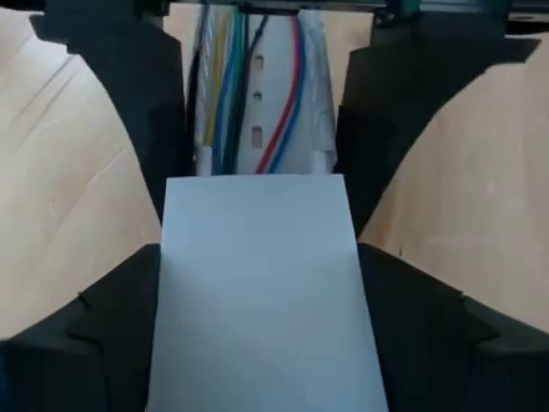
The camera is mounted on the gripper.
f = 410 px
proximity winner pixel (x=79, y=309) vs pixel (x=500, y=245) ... pixel (x=79, y=309)
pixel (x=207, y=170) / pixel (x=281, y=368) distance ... 5.4 cm
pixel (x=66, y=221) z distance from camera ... 15.3 cm
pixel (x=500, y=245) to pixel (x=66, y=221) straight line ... 16.3 cm
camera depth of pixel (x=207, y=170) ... 11.0 cm
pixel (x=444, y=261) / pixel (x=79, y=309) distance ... 12.5 cm
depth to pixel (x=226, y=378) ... 8.2 cm
